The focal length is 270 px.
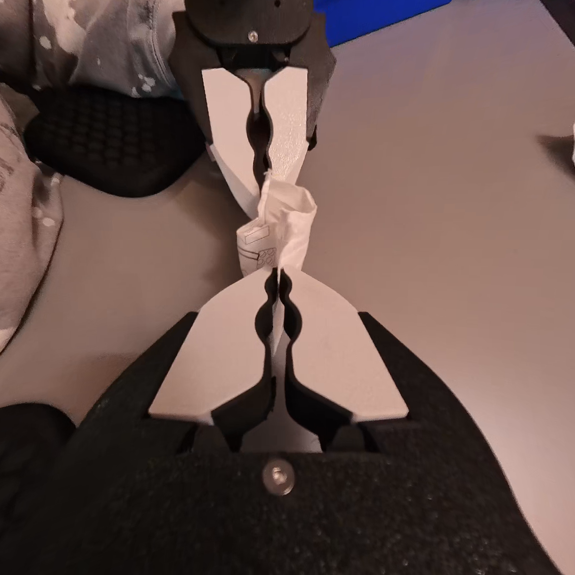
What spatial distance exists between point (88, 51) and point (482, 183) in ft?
1.24

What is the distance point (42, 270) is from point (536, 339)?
36.1 cm

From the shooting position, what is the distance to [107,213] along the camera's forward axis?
0.772ft

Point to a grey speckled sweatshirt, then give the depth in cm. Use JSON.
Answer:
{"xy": [2, 208], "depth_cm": 17.6}

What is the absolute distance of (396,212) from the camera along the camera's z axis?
23.5 centimetres

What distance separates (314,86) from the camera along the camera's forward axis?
0.534 feet

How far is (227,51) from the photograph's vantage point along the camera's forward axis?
155 mm

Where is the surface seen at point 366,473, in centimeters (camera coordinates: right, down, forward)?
(1.4, 3.4, 5.1)

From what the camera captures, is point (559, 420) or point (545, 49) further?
point (545, 49)

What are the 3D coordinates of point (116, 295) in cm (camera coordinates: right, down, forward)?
(-13.1, 0.6, 20.2)

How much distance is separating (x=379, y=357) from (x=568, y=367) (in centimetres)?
18.9

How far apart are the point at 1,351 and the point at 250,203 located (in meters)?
0.20

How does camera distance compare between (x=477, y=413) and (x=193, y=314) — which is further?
(x=477, y=413)

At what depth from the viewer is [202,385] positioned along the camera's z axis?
0.230 feet

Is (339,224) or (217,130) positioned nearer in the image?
(217,130)

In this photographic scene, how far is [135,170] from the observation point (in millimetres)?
232

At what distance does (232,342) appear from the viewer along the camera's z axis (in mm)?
83

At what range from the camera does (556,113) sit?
0.29 m
